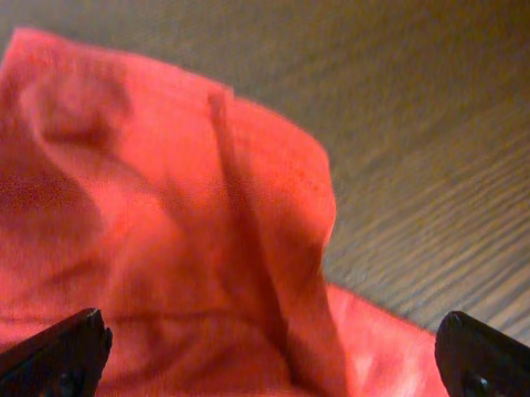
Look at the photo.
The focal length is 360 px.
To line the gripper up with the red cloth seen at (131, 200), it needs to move 6.1 centimetres left.
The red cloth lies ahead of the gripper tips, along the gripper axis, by 6.8 centimetres.
